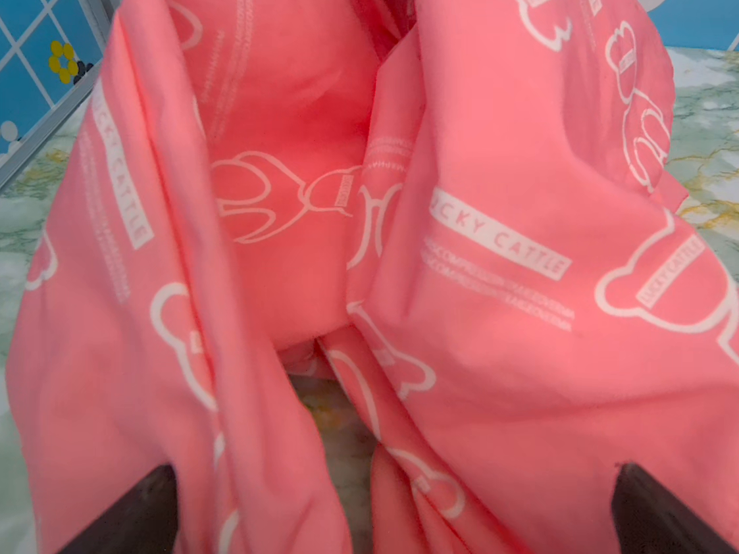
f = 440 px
horizontal and vertical fingertip correction for the cloth @ column 368, row 189: Left by 5 millimeters; up by 39 millimeters.
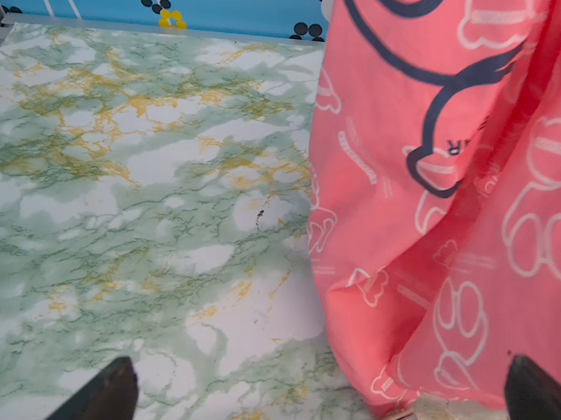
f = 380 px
horizontal and vertical fingertip correction for the cloth @ column 503, row 44: Right by 71 millimeters; up by 61 millimeters.
